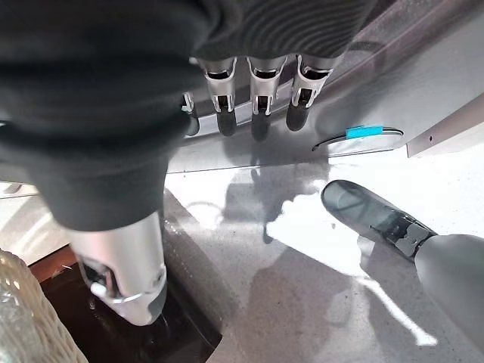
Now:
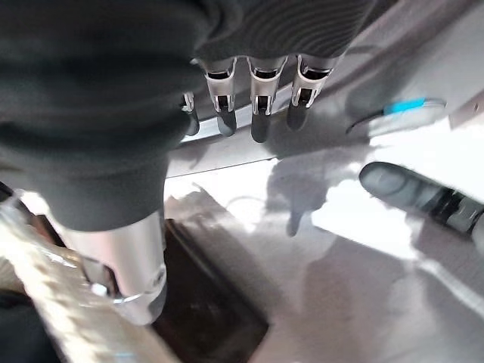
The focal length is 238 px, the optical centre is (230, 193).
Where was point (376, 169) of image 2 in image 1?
[339, 187]
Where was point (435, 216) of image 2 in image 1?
[386, 238]
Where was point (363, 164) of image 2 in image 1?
[327, 181]
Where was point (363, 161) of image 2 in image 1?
[327, 178]
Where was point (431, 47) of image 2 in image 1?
[391, 79]
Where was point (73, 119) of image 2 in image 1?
on the gripper
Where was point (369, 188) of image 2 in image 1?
[329, 207]
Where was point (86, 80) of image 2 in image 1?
on the gripper
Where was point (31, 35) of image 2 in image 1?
on the gripper
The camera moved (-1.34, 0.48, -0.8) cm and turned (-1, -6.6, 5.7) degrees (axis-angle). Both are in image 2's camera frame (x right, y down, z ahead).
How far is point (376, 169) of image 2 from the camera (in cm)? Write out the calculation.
Same point in image 1: (339, 187)
Lens distortion: small
Corrected for the turn = (339, 187) rotated by (1, 6.6, -5.7) degrees = (373, 169)
Parallax in x = 373 - 376 = -3 px, too small to triangulate
Depth ~ 40.9 cm
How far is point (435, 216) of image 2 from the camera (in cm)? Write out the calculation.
Same point in image 1: (386, 238)
Lens distortion: small
Corrected for the turn = (386, 238) rotated by (1, 6.6, -5.7) degrees = (432, 219)
Parallax in x = 432 - 435 = -3 px, too small to triangulate
Depth ~ 34.9 cm
